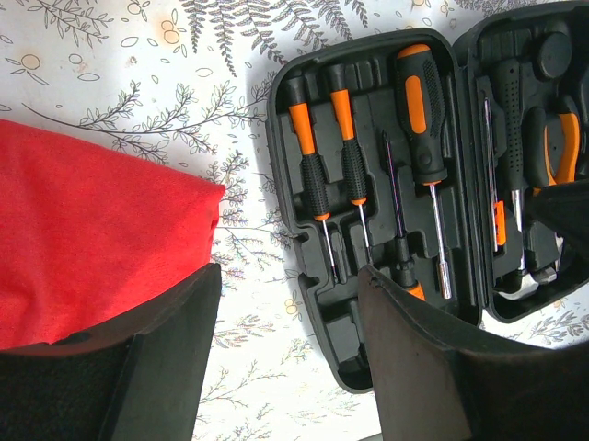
- depth from camera for the spot at pixel (217, 401)
Reply in plain English.
- The camera is 27.7 centimeters from the spot at pixel (217, 401).
- depth from camera for the spot at pixel (179, 33)
Reply in plain English.
- The camera is 21.7 centimeters from the spot at pixel (179, 33).
- depth from camera for the spot at pixel (316, 15)
Reply in plain English.
- The camera is 24.2 centimeters from the spot at pixel (316, 15).
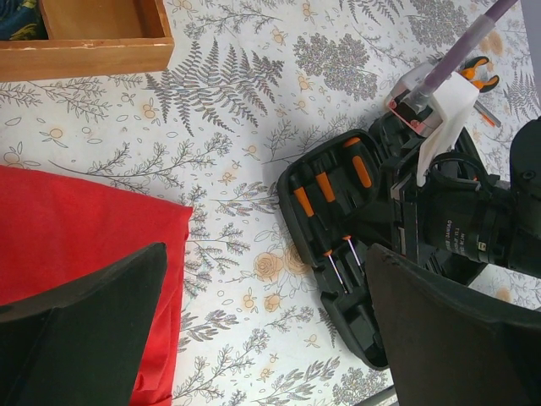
- depth from camera for the spot at pixel (275, 349)
Reply in plain English.
- The camera is 33.6 centimeters from the spot at pixel (275, 349).
- depth from camera for the spot at pixel (46, 21)
Reply in plain English.
- The camera is 23.1 centimeters from the spot at pixel (46, 21).
- depth from camera for the spot at pixel (519, 316)
Reply in plain English.
- The camera is 6.8 centimeters from the spot at pixel (519, 316).
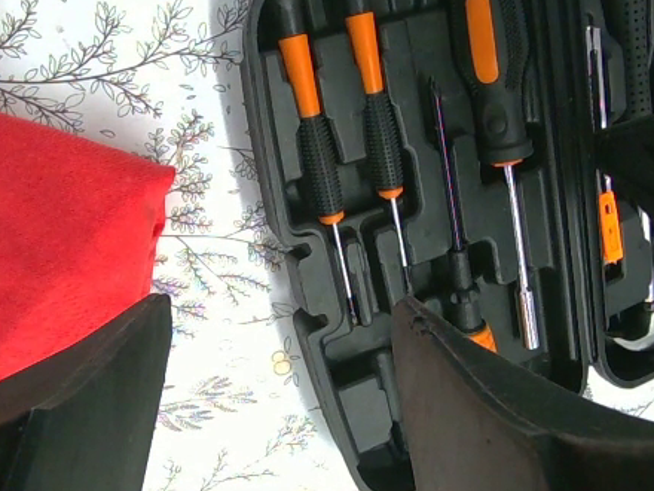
- depth from camera for the spot at pixel (125, 381)
Reply in plain English.
- The camera is 10.8 centimeters from the spot at pixel (125, 381).
- depth from camera for the spot at pixel (480, 256)
Reply in plain English.
- The camera is 28.7 centimeters from the spot at pixel (480, 256).
- depth from camera for the spot at pixel (83, 334)
Reply in plain English.
- The camera is 21.1 centimeters from the spot at pixel (83, 334).
